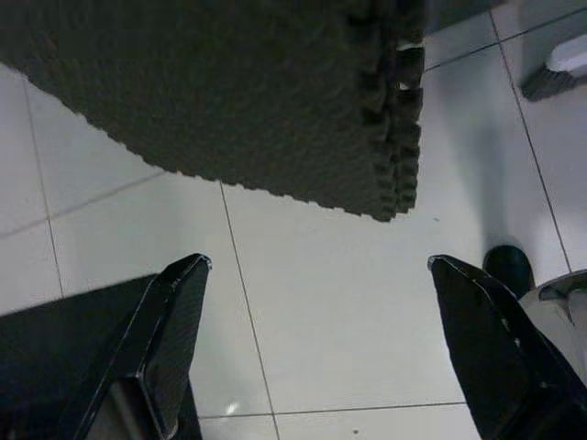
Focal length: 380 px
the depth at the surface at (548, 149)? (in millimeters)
about 568 mm
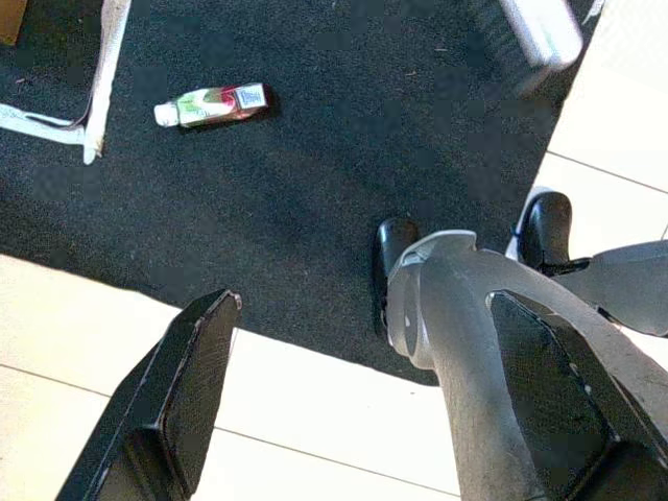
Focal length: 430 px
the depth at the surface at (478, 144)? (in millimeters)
about 626 mm
